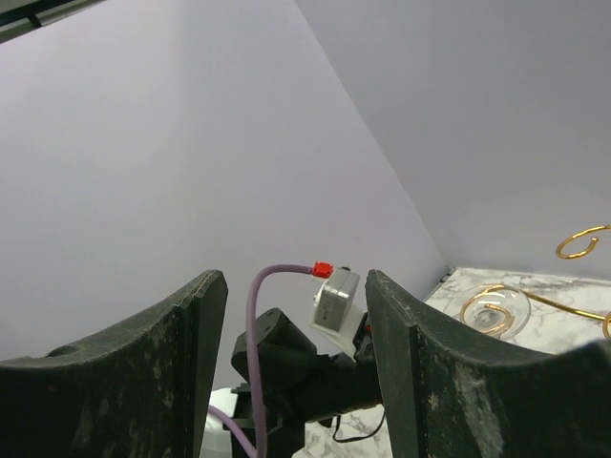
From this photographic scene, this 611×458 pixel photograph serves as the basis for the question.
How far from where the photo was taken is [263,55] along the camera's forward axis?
0.830 metres

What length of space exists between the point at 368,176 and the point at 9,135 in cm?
73.7

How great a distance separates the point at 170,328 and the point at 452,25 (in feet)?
2.308

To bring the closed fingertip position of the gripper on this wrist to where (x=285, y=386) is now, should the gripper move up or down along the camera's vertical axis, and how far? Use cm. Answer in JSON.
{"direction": "down", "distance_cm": 13.1}

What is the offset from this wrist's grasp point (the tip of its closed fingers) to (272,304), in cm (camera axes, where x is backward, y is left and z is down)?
(-68.2, 7.4, 14.3)

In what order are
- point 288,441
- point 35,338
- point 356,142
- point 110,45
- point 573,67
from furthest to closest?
point 356,142 → point 110,45 → point 35,338 → point 573,67 → point 288,441

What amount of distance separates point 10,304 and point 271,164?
548 millimetres

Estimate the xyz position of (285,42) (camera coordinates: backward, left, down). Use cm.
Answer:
(-85.2, 5.2, -43.4)

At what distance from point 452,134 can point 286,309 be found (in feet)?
1.692

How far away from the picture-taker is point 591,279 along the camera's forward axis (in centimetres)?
72.0

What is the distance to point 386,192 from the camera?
3.177ft

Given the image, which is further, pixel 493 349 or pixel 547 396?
pixel 493 349

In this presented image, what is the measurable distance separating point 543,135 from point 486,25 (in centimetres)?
20.4

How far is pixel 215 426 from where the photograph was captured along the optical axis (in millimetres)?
371

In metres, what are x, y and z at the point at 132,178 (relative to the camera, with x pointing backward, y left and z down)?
(-0.715, 0.339, -0.102)

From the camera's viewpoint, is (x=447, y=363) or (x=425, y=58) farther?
(x=425, y=58)

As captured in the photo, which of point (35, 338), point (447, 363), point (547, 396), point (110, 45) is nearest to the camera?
point (547, 396)

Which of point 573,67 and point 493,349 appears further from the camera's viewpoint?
point 573,67

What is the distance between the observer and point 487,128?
0.694m

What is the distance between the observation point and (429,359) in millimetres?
72

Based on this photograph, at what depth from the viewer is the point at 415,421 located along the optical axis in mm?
79

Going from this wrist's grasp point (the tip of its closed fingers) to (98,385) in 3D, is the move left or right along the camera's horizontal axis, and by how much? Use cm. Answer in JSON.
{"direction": "left", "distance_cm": 2.8}

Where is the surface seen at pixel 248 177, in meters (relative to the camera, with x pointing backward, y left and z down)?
(-0.812, 0.130, -0.117)

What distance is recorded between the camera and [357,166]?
36.65 inches

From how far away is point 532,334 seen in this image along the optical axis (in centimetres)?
68.4

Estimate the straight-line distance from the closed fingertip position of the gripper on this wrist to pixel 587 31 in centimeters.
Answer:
58.1

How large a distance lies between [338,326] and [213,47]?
2.287 feet
